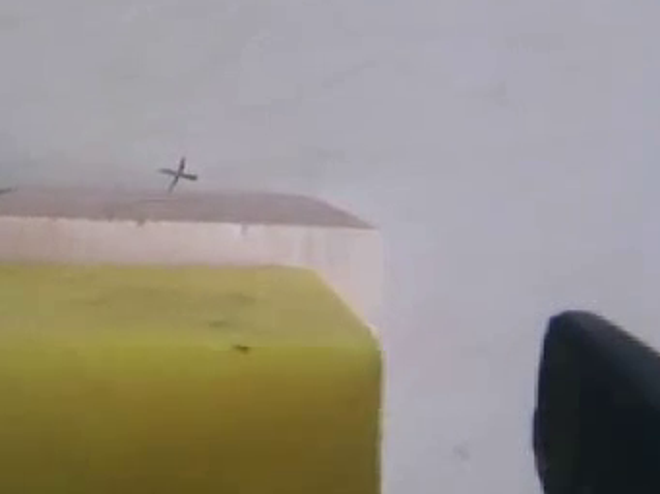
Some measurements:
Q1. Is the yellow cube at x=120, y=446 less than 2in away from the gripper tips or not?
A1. yes

